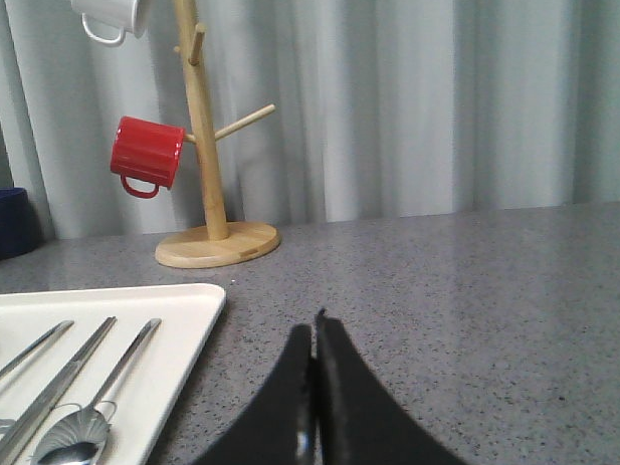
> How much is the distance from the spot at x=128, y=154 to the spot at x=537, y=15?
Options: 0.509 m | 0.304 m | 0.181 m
0.509 m
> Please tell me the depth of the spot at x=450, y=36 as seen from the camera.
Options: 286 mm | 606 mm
606 mm
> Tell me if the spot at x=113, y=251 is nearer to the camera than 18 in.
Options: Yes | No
No
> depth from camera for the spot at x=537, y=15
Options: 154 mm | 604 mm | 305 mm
604 mm
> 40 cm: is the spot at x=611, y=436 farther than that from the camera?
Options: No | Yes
No
